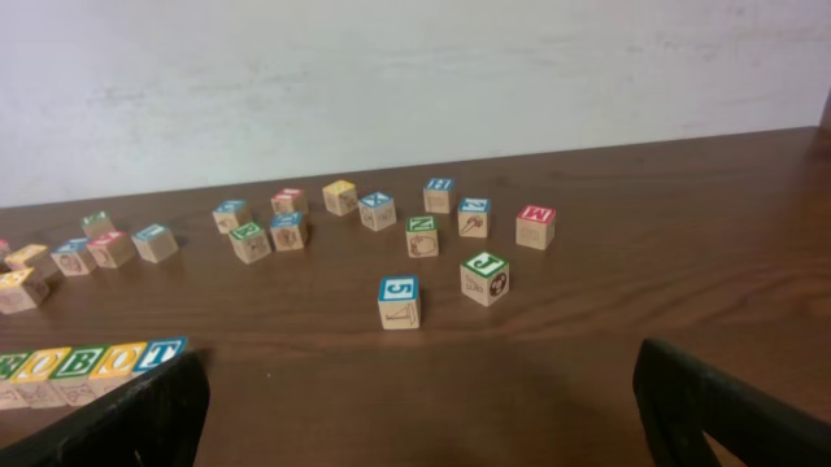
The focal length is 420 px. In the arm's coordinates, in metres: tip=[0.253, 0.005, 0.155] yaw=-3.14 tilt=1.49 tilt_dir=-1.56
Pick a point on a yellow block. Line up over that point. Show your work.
Yellow block: at (44, 361)
Where the gripper would land: below the image
Gap right in the image ≈ -0.288 m
Gap up in the image ≈ 0.153 m
Image right, in the arm's axes = (cos(yaw), sin(yaw)) = (cos(-3.14), sin(-3.14)) = (-1.000, -0.002)
Image up, in the arm's axes = (-sin(yaw), cos(yaw)) = (0.002, -1.000)
Move = gap right · image right + gap up · image up = -0.288 · (-1.000, -0.002) + 0.153 · (0.002, -1.000) = (0.288, -0.152) m
Target = tip + move = (0.253, 0.005) + (0.288, -0.152) = (0.541, -0.147) m
Length of the move = √(0.288² + (-0.152)²) = 0.326 m
Already lined up (within 0.02 m)? 0.326 ≥ 0.02, so no
